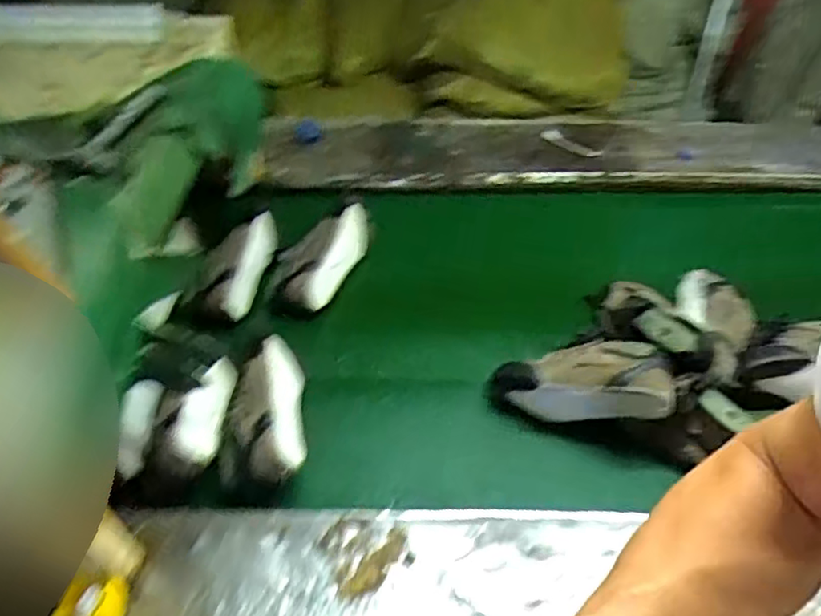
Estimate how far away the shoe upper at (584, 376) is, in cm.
95.0
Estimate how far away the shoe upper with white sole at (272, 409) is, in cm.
95.6
